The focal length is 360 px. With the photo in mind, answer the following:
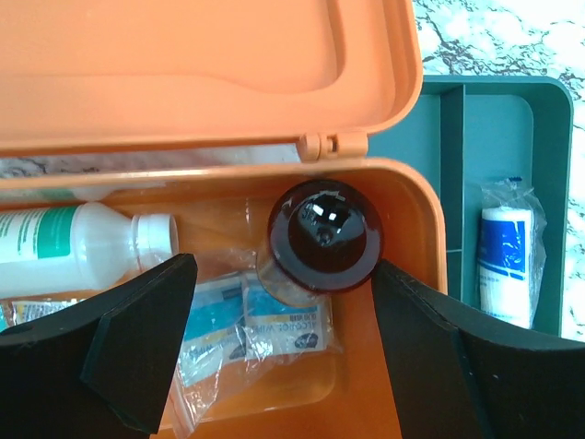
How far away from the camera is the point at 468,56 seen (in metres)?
0.246

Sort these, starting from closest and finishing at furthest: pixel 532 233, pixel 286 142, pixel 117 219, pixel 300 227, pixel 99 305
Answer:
pixel 99 305 < pixel 286 142 < pixel 300 227 < pixel 117 219 < pixel 532 233

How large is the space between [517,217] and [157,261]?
0.223 metres

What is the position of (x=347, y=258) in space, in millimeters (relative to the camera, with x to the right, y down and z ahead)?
(21, 15, 136)

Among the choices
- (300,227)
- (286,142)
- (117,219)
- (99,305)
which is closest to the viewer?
(99,305)

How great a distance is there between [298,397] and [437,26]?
26.6 centimetres

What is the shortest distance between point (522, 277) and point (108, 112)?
253mm

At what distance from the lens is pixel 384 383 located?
0.543 ft

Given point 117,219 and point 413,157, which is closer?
point 117,219

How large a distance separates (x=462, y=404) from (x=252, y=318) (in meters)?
0.161

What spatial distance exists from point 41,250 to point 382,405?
17.8 centimetres

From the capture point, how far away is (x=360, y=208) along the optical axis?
135 mm

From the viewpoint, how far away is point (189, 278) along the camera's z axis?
143mm

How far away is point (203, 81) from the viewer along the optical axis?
124mm

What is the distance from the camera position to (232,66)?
136mm

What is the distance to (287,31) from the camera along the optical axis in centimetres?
14.0

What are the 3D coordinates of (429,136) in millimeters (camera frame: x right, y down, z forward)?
(93, -56, 244)

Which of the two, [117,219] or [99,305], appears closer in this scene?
[99,305]

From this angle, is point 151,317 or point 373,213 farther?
point 373,213

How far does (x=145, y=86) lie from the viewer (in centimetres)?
12.1

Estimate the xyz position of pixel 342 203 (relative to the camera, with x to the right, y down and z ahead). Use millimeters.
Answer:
(18, -6, 134)

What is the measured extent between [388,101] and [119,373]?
0.385ft

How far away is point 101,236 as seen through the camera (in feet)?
0.579
